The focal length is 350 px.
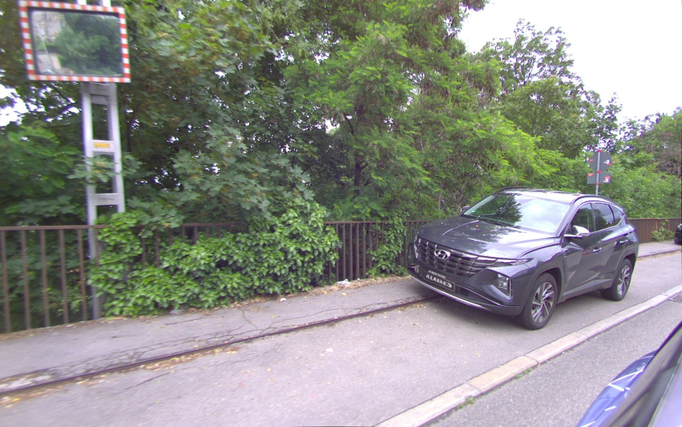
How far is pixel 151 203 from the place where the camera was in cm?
414

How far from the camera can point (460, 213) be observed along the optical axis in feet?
19.0

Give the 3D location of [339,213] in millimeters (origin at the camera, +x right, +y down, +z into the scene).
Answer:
(54, 59, 5743)

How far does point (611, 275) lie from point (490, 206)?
6.71 ft

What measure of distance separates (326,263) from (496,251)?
20.3 feet

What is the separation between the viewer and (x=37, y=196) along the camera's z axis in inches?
163

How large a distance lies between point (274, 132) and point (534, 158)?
847 cm

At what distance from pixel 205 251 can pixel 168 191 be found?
3.00ft

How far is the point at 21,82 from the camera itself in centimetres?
419

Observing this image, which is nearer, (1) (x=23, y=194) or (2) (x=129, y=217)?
(2) (x=129, y=217)

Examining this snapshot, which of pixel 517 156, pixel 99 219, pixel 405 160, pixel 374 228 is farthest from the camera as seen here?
pixel 517 156

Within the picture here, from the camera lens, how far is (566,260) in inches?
171

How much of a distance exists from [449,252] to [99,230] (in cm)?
403

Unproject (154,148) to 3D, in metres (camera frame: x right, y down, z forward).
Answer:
(-2.83, -0.91, 5.50)

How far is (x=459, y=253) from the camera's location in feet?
14.4

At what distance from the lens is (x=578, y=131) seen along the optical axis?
15199mm

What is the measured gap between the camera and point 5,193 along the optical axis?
154 inches

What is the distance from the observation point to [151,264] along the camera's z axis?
406 cm

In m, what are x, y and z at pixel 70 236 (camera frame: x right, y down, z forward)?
(-3.17, 0.31, 4.19)

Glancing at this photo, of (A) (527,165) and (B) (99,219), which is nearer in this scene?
(B) (99,219)

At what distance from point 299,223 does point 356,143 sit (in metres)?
1.64

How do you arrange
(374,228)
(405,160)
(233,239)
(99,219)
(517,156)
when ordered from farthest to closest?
(517,156)
(374,228)
(405,160)
(233,239)
(99,219)

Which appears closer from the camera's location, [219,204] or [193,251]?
[193,251]
